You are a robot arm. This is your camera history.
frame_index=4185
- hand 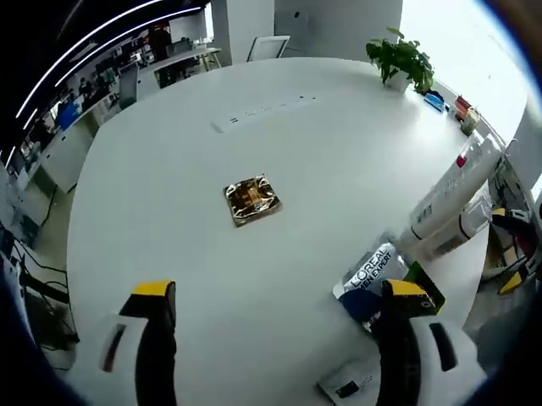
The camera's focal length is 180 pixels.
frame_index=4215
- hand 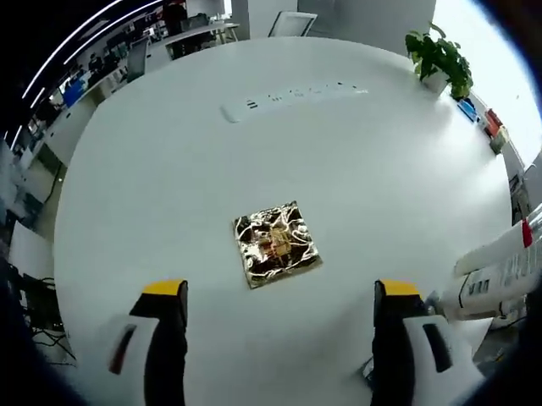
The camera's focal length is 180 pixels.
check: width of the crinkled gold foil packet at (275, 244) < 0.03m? no
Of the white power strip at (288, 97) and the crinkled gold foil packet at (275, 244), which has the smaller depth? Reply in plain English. Weighing the white power strip at (288, 97) against the crinkled gold foil packet at (275, 244) for camera distance, the nearer is the crinkled gold foil packet.
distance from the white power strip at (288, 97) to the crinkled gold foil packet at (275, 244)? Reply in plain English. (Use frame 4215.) The distance of the white power strip at (288, 97) from the crinkled gold foil packet at (275, 244) is about 0.241m.
